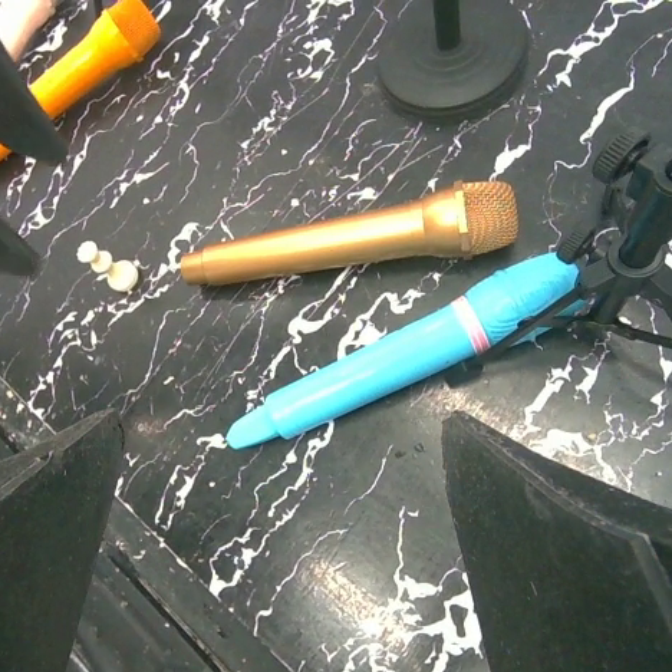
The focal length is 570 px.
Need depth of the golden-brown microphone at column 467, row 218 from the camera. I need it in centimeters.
The camera is 33.7 cm from the golden-brown microphone.
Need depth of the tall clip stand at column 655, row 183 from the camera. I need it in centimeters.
The camera is 19.3 cm from the tall clip stand at column 655, row 183.
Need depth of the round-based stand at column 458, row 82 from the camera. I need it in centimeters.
The camera is 39.9 cm from the round-based stand at column 458, row 82.
